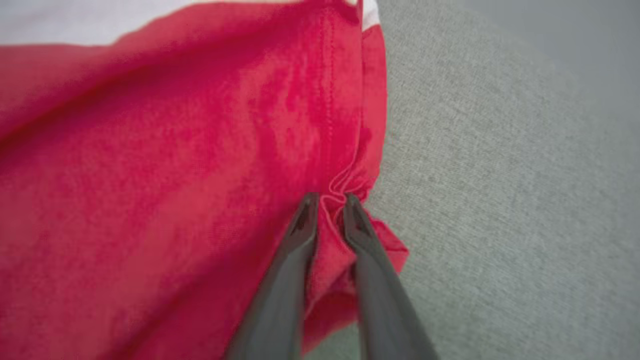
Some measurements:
Report the depth value at the garment near (200, 175).
Answer:
0.095 meters.
More than 0.3 meters between the camera and pixel (374, 179)? Write 1 for yes and 0 for no.
Answer:
0
Which would the camera see as farther away: pixel (168, 131) or pixel (596, 201)?
Answer:
Pixel (596, 201).
Camera-to-pixel (226, 134) range?
Answer:
0.099 meters.
Work out how far pixel (228, 143) is from the camera's viewpoint.
Answer:
0.099 meters.
What depth does the camera see pixel (162, 206) at?
Answer:
0.090 meters.
